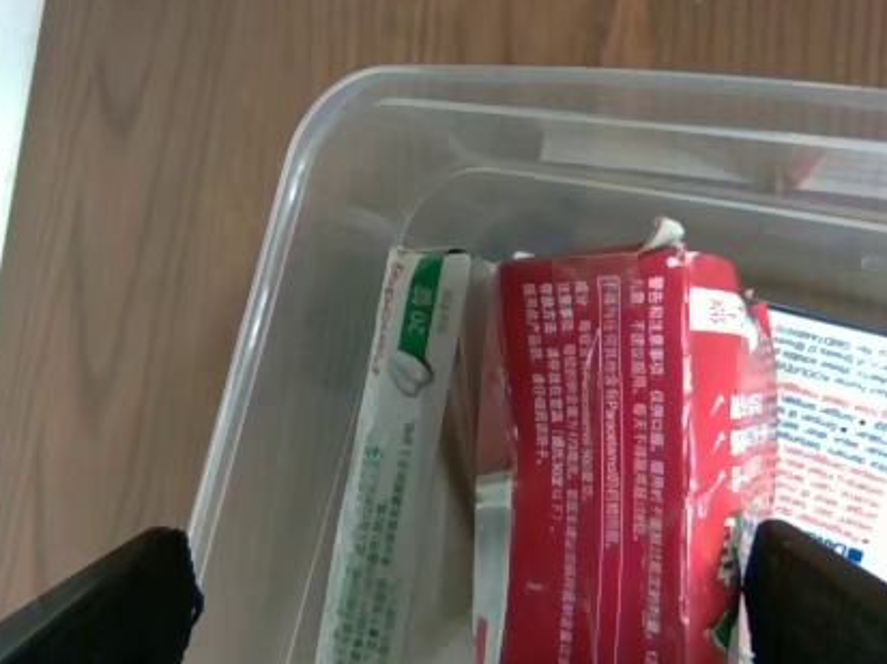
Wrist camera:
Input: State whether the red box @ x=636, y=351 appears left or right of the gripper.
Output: For the red box @ x=636, y=351, it's right.
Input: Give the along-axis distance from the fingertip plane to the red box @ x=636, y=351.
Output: The red box @ x=636, y=351: 1.6 centimeters.
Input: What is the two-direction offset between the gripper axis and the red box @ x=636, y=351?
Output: It's 2.7 centimeters right and 2.4 centimeters up.
